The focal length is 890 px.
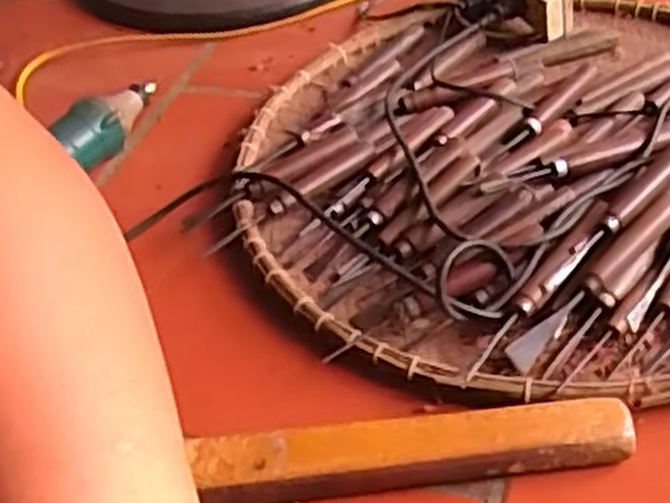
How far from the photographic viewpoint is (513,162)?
2.359 ft

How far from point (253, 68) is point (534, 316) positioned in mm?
471

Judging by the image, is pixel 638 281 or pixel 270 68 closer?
pixel 638 281

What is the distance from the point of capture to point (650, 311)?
599 millimetres

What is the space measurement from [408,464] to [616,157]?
31.6 cm

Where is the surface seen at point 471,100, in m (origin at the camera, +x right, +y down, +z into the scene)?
(0.122, -0.134, 0.780)

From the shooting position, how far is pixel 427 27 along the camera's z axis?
0.92 m

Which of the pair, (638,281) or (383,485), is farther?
(638,281)

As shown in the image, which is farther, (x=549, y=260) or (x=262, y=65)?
(x=262, y=65)

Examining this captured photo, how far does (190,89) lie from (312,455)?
510mm

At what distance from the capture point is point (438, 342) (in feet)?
2.05

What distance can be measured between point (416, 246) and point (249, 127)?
8.77 inches

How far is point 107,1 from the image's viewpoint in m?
1.04

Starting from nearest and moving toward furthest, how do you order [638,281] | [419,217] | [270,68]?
[638,281], [419,217], [270,68]

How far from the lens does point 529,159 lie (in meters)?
0.71

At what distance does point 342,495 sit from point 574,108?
16.46 inches

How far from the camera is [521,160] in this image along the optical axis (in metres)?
0.71

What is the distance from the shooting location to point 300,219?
2.381 feet

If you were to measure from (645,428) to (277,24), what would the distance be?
630 millimetres

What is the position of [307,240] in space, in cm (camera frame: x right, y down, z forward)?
(-2.1, -0.9, 71.4)

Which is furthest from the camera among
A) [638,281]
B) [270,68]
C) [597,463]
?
[270,68]

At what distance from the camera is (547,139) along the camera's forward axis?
0.72 m

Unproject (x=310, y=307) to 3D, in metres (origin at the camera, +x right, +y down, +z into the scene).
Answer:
(-0.016, 0.039, 0.641)
